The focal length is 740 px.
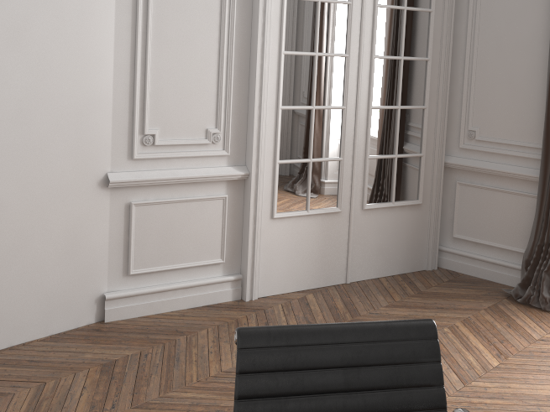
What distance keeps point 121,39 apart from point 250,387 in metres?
2.71

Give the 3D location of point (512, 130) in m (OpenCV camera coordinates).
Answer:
(1.61, -0.51, 4.93)

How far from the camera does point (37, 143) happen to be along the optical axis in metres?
3.71

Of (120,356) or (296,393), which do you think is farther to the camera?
(120,356)

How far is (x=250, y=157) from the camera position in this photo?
442 centimetres

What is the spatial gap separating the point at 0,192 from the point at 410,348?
2.52m

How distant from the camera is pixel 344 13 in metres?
4.56

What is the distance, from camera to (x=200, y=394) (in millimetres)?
3413

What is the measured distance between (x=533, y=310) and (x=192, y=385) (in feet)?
7.42

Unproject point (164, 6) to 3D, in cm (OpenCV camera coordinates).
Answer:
(-61, -109, 400)

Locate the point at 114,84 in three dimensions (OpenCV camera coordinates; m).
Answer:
(-0.86, -0.65, 3.96)

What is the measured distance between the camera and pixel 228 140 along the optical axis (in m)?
4.37

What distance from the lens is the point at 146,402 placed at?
3333mm

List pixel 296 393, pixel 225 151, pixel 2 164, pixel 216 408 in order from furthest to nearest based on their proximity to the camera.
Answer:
pixel 225 151 → pixel 2 164 → pixel 216 408 → pixel 296 393

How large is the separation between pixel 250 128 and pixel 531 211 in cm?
199

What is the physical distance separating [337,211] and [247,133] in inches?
33.0

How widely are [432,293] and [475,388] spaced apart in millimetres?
1352

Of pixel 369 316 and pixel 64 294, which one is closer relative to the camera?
pixel 64 294

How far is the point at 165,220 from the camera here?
4279mm

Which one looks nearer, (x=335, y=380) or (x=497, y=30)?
(x=335, y=380)

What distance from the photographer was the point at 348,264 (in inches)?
196

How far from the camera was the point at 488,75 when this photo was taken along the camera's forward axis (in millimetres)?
4988

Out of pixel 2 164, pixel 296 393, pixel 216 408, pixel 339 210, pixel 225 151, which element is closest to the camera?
pixel 296 393
